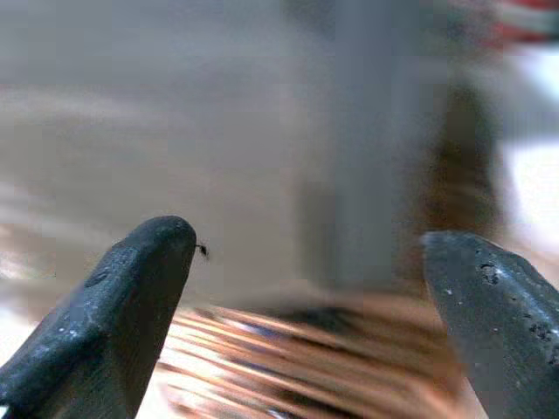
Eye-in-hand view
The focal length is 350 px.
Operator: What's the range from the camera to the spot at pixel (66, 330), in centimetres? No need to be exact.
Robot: 6 cm
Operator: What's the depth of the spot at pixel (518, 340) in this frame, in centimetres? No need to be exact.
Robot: 6 cm
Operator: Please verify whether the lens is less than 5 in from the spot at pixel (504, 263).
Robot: yep
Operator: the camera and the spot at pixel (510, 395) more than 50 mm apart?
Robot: yep
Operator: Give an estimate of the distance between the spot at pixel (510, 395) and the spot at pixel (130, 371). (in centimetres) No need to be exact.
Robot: 7 cm
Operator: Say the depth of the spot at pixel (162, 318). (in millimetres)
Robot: 78 mm
